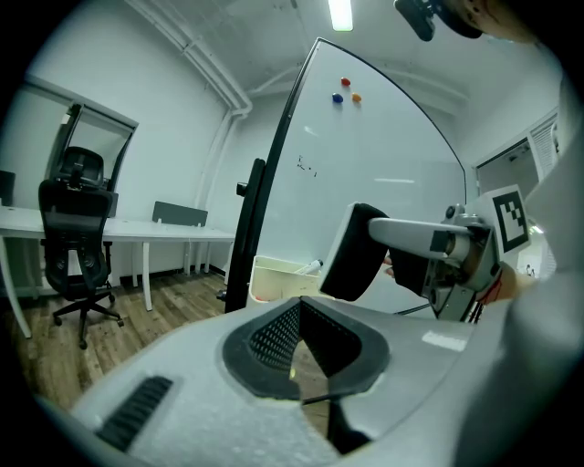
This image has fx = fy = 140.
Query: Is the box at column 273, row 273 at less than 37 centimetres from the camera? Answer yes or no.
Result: Yes.
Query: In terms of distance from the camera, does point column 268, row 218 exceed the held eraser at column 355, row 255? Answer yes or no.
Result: Yes.
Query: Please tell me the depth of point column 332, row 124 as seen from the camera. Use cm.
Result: About 26 centimetres.
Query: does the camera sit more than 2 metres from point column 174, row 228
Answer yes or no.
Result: No.
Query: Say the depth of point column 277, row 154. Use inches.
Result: About 9 inches.
